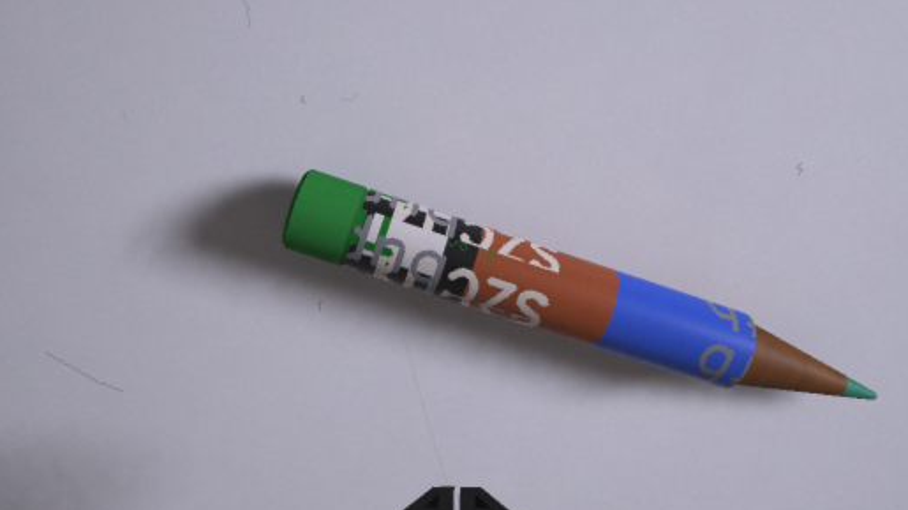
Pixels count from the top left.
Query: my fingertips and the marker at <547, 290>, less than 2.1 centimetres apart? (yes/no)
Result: No.
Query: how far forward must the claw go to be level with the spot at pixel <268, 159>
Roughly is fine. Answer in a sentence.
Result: The approach-axis offset between the TCP and the spot at pixel <268, 159> is 5 centimetres.
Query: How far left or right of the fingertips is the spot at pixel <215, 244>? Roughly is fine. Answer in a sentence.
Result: For the fingers to line up with the spot at pixel <215, 244>, the hand should shift 6 centimetres left.
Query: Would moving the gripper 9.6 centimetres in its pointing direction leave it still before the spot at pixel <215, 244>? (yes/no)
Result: No.
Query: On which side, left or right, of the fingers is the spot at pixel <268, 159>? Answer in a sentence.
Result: To grasp the spot at pixel <268, 159>, the jaws have to slide left.
